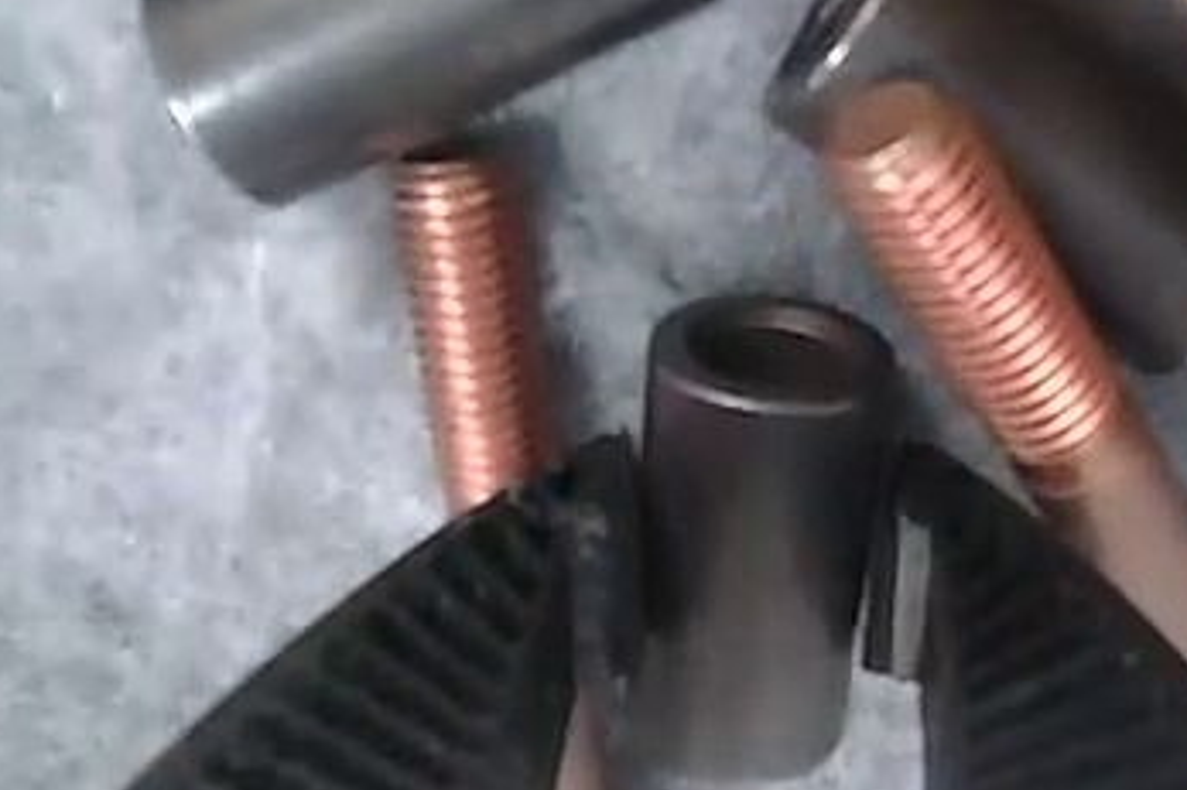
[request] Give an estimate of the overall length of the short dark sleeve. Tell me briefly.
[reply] 36 mm.
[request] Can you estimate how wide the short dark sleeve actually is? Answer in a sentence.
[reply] That'd be about 16 mm.
